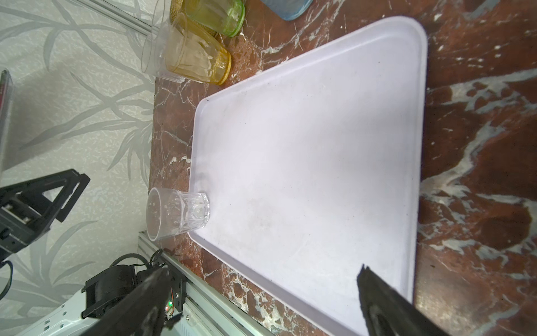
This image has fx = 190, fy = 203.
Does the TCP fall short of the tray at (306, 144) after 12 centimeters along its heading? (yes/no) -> Yes.
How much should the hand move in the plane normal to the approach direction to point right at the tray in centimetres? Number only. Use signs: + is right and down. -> +5.6, -1.2
